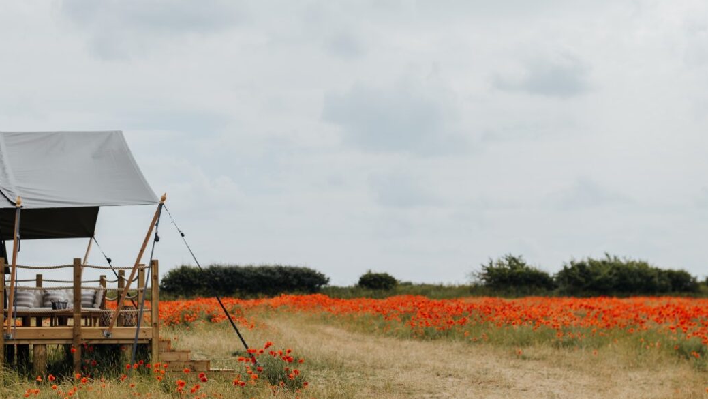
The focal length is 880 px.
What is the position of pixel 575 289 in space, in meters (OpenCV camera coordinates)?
(8.40, 3.43, 33.69)

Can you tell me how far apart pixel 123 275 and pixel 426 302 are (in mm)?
10954

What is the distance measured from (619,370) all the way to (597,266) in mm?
19280

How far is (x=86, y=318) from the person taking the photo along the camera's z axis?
14772mm

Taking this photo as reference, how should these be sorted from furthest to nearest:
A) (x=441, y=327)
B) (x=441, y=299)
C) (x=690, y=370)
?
(x=441, y=299)
(x=441, y=327)
(x=690, y=370)

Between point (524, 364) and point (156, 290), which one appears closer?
point (156, 290)

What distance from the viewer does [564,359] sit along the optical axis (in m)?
16.2

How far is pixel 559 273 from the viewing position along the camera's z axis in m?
34.3

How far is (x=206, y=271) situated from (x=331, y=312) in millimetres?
11489

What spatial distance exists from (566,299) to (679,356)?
10.9m

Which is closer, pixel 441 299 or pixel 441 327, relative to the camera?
pixel 441 327

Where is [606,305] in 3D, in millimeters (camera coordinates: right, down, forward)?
(6650, 2793, 23379)

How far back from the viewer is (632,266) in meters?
34.3

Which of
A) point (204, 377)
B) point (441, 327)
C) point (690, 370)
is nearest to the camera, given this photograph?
point (204, 377)

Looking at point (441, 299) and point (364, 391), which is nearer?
point (364, 391)

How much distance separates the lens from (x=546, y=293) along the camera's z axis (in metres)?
32.9

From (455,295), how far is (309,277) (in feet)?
20.2

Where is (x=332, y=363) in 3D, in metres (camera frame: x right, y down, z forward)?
(-0.37, 2.74, 14.63)

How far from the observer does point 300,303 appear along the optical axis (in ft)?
84.8

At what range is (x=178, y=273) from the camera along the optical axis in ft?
111

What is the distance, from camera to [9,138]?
48.4ft

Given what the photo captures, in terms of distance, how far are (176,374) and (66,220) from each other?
20.5 feet

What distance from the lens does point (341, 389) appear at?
40.7 feet
